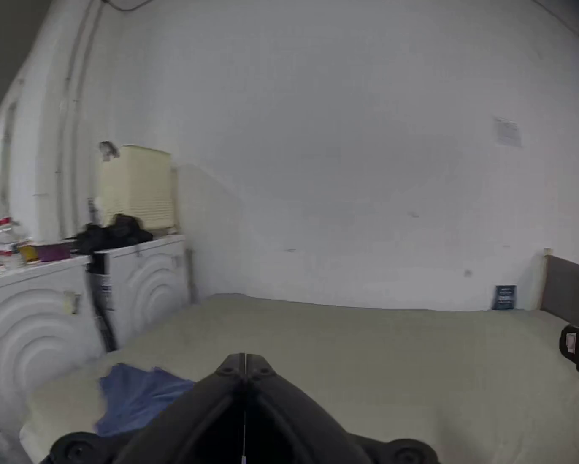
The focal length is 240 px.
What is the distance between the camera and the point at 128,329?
0.784 meters

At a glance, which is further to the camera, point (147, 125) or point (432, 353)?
point (147, 125)

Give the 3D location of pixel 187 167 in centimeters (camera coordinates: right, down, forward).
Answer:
(-61.5, -41.1, 135.7)

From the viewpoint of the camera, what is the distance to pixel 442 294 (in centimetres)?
110.7

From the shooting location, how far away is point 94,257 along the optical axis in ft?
2.360

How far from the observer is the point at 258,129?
1247 millimetres

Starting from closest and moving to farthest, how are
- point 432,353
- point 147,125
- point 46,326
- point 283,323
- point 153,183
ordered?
point 46,326 < point 432,353 < point 283,323 < point 153,183 < point 147,125

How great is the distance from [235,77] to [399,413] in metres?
1.672

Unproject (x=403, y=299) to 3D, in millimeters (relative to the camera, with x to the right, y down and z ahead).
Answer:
(613, 337, 1155)

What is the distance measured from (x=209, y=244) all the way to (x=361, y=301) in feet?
3.023

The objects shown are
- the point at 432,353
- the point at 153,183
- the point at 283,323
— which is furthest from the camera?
the point at 153,183

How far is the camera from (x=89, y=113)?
1253mm

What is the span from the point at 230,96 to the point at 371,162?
2.863 feet

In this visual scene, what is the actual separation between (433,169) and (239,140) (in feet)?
3.413

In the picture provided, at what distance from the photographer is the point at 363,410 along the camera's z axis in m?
0.454

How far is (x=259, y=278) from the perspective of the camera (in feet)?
4.319

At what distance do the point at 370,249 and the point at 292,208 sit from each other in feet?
1.479

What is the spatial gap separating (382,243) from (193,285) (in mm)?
1144

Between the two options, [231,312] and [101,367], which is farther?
[231,312]

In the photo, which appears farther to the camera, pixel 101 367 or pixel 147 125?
pixel 147 125

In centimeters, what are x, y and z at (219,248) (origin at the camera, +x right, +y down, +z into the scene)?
(-40.7, 9.5, 135.8)

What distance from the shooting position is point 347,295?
3.997 ft

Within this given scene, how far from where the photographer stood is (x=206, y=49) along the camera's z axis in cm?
125.2
